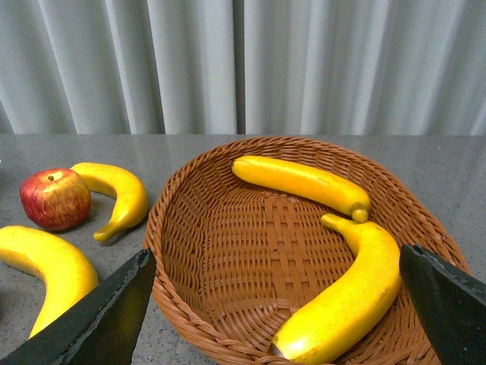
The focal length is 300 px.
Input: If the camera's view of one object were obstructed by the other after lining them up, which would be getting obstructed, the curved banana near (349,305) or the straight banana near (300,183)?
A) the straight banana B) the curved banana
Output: A) the straight banana
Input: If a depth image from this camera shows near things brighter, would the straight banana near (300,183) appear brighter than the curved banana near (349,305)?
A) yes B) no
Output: B) no
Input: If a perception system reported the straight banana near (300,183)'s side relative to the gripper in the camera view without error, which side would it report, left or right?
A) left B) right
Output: B) right
